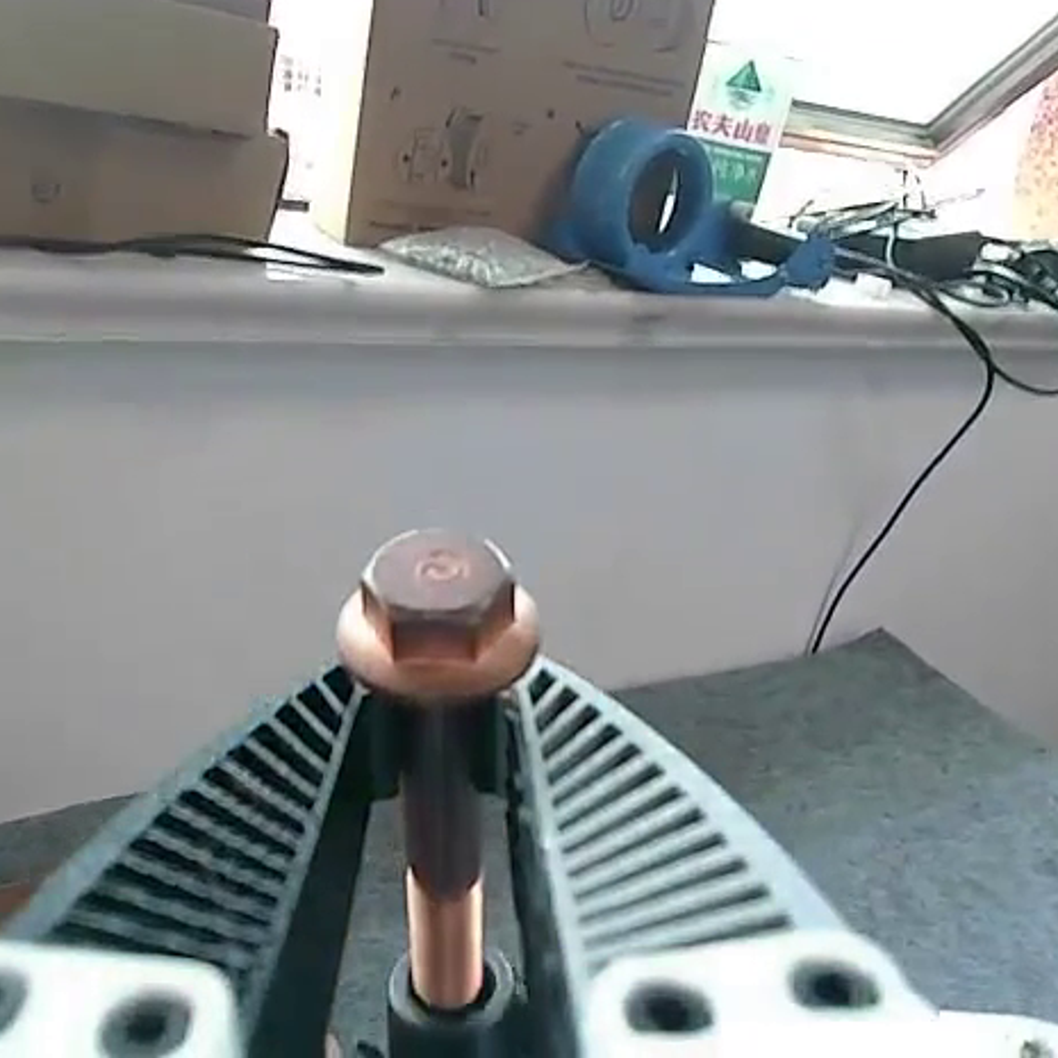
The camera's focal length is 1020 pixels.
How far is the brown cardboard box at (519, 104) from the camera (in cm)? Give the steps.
True size ≈ 17.9 cm
Edge pixels: (331, 104), (690, 104)
Size in pixels = 690 − 331 = 359 px
Depth = focal length × true size ÷ size in pixels = 1020 × 17.9 ÷ 359 = 50.9 cm
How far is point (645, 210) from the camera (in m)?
0.521
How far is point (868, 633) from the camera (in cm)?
73.1
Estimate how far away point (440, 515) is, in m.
0.507
